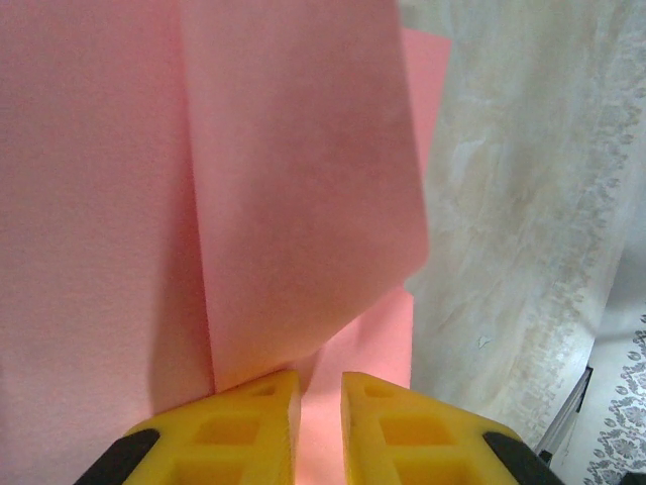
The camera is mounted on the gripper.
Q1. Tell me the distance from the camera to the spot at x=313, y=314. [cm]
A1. About 8.8 cm.

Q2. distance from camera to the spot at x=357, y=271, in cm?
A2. I'd estimate 9.4 cm.

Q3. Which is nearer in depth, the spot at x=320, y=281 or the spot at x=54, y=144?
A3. The closer one is the spot at x=54, y=144.

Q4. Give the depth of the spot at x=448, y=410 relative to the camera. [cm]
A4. The camera is 7.1 cm from the spot at x=448, y=410.

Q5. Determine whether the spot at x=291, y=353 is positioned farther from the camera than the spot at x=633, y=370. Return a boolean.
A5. False

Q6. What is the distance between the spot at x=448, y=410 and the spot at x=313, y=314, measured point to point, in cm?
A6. Straight line: 3.3 cm.

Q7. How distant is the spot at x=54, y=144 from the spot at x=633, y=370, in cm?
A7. Just about 74.3 cm.

